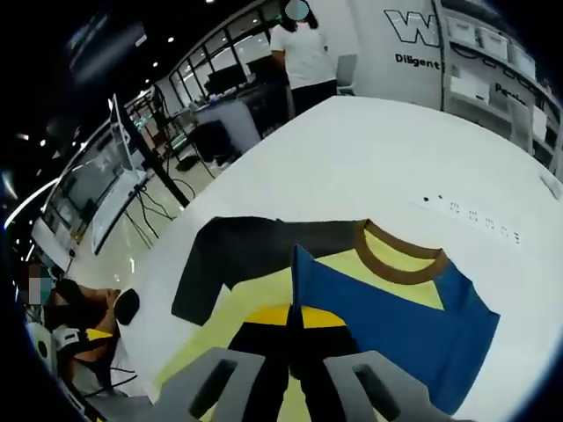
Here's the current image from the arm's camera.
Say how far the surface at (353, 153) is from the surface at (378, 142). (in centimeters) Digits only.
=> 8.6
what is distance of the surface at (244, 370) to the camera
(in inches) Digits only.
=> 1.8
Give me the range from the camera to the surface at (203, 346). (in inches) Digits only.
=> 7.6
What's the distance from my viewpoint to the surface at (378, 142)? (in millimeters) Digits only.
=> 396
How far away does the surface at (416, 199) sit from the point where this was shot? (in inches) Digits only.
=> 10.4
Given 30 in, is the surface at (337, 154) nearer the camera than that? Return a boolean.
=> true
